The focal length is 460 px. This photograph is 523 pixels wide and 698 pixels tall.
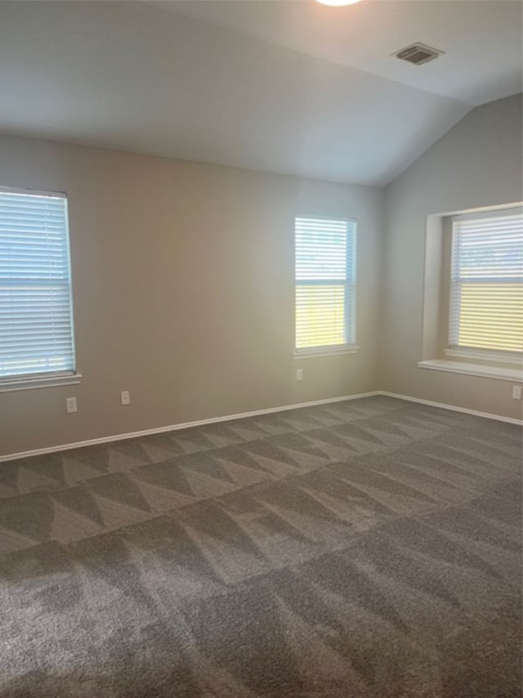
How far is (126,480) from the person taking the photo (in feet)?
10.3

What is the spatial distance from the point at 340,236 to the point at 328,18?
2608mm

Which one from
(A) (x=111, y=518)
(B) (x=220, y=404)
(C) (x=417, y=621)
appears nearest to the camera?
(C) (x=417, y=621)

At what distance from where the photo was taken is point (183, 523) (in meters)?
2.56

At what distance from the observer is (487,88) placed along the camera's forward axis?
155 inches

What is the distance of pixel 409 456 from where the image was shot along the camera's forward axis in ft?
11.6

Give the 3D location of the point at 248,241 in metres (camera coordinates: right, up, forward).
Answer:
(-0.13, 1.06, 4.50)

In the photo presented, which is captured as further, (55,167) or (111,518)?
(55,167)

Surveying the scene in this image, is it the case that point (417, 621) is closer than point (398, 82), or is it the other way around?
point (417, 621)

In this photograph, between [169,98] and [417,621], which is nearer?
[417,621]

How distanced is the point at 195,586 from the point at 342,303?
3863mm

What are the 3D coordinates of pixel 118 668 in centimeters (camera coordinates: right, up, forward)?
(-49, -110, 158)

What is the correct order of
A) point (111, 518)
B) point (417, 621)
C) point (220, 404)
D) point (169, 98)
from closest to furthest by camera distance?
point (417, 621)
point (111, 518)
point (169, 98)
point (220, 404)

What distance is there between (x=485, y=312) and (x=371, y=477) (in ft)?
8.45

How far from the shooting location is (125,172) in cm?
381

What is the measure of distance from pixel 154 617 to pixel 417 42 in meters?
3.71

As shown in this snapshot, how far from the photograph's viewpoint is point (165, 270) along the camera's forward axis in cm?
407

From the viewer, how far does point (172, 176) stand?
4031 mm

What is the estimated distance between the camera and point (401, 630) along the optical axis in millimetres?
1742

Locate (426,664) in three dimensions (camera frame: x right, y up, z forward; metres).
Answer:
(0.57, -1.09, 1.59)

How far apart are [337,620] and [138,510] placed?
4.57 ft

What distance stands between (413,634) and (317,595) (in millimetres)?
406

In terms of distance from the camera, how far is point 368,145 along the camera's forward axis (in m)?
4.53
